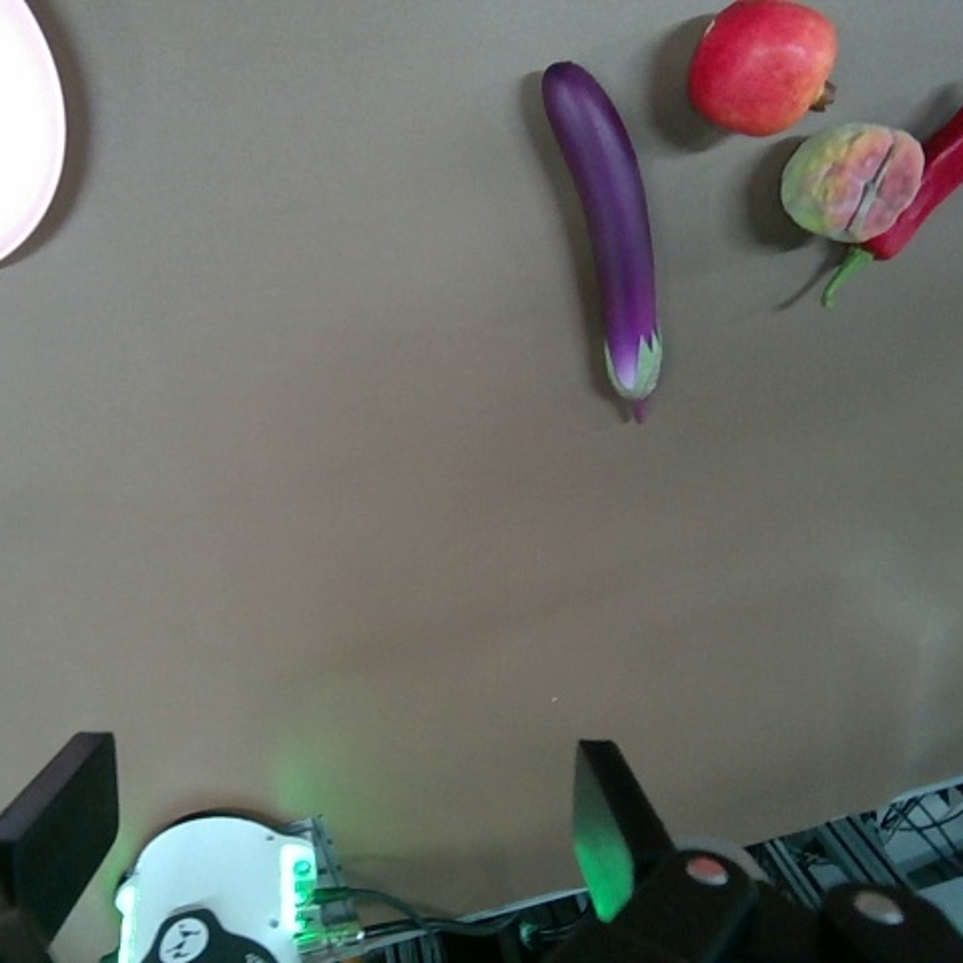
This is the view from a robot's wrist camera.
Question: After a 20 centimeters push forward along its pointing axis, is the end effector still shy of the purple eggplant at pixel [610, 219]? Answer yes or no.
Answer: Yes

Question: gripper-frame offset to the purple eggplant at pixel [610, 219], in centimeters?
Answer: 14.7 centimeters to the right, 20.6 centimeters up, 35.5 centimeters forward

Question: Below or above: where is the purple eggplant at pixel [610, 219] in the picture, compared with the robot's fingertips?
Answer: Above

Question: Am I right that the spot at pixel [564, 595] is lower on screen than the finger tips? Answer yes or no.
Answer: No

